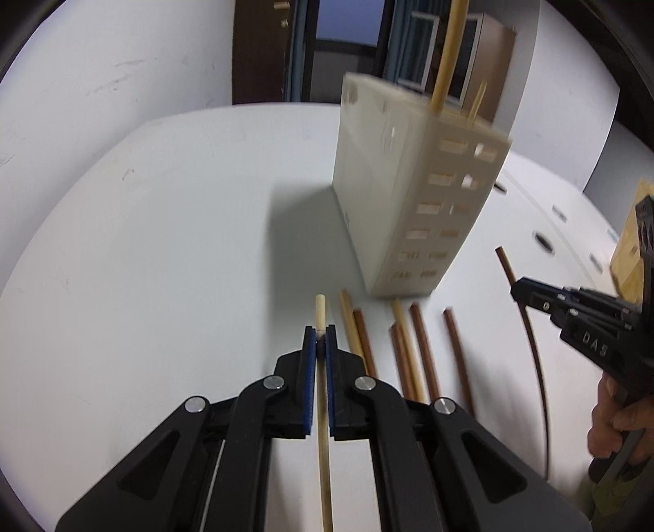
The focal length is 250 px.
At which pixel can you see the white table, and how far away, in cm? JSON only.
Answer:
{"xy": [163, 245], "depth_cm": 24.8}

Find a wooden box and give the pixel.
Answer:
(630,254)

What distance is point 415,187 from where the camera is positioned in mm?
144

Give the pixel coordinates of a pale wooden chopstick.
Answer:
(320, 313)

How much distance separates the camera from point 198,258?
0.240 meters

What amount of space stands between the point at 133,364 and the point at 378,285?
22.7 centimetres

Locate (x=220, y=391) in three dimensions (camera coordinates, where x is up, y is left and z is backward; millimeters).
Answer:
(-86, 77, -160)

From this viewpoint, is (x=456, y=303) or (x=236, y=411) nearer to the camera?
(x=236, y=411)

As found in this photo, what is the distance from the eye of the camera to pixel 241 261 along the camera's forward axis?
0.800ft

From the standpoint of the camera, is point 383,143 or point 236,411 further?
point 383,143

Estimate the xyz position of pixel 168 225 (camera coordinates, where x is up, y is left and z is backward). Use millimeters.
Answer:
(64, 197, -270)

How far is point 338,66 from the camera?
224.9 centimetres

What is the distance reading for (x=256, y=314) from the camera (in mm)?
207

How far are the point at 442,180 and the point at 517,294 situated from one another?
0.108 metres

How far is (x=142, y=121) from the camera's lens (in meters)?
0.640

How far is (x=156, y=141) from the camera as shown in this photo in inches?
18.56

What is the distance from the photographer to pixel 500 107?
4.703ft

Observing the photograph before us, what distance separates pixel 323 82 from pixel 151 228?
10.417 ft

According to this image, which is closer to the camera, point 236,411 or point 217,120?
point 236,411

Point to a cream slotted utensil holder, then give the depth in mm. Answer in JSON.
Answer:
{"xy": [413, 192], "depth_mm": 147}

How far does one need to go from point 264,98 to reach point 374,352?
227.3 cm
